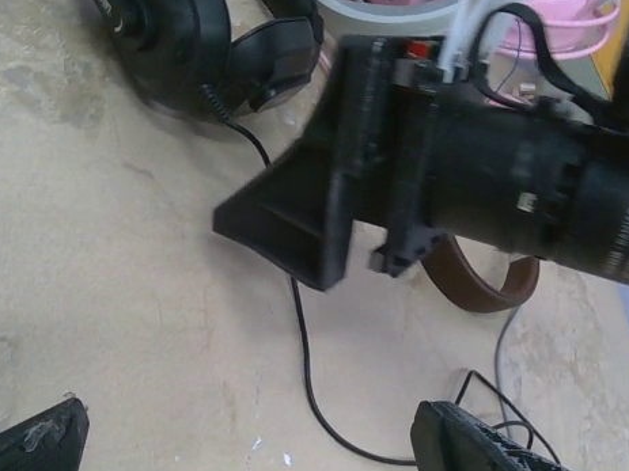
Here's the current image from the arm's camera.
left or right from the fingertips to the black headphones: left
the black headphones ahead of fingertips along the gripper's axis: 8.1 in
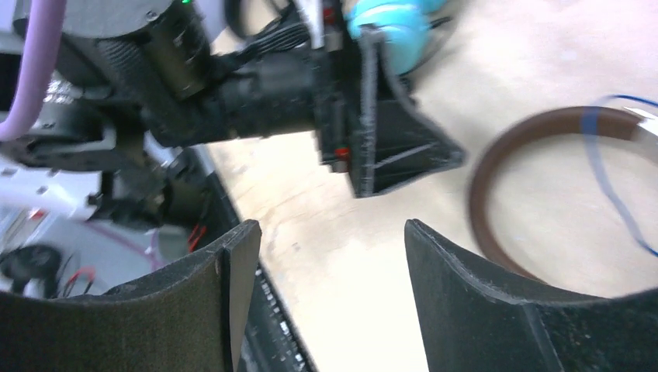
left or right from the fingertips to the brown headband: right
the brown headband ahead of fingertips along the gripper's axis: 5.4 in
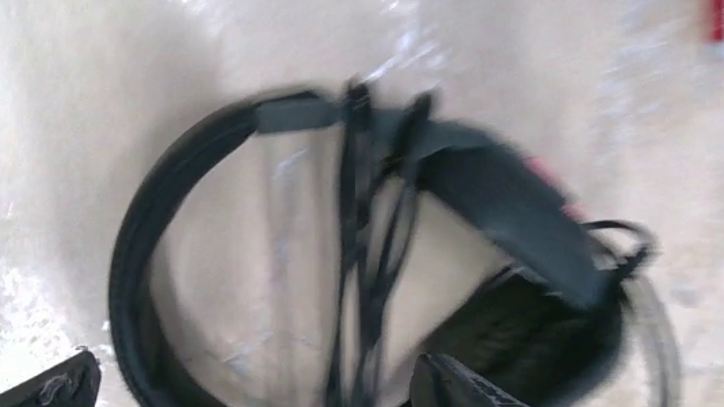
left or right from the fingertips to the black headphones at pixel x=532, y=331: right
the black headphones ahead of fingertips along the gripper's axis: 2.1 in
